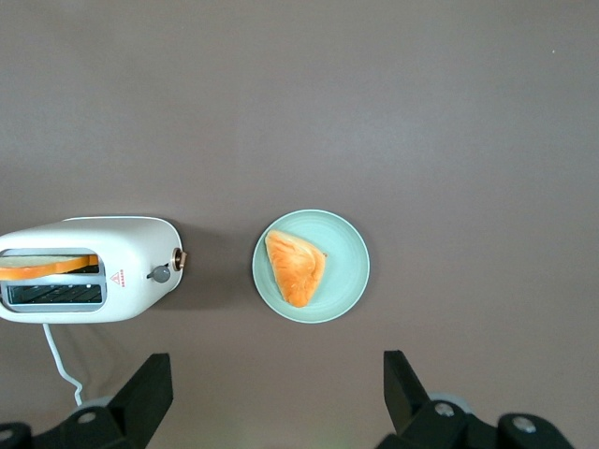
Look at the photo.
Ranking the small brass-coloured knob at [179, 259] and the toaster at [132, 271] by distance from the camera, which comes out farther?
the small brass-coloured knob
How much distance separates the camera from the spot at [189, 196]? No need to be exact.
approximately 62 centimetres
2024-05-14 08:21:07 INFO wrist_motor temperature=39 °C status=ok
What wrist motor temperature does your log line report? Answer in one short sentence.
The wrist motor temperature is 39 °C.
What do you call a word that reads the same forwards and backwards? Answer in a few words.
A palindrome
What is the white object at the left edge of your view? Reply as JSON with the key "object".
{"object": "toaster"}
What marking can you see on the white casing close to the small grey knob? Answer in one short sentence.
There is a small red triangle symbol with red marks beside it.
please estimate depth for the spot at [462, 128]
No need to be exact.
approximately 60 centimetres
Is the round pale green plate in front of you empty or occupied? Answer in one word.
Occupied
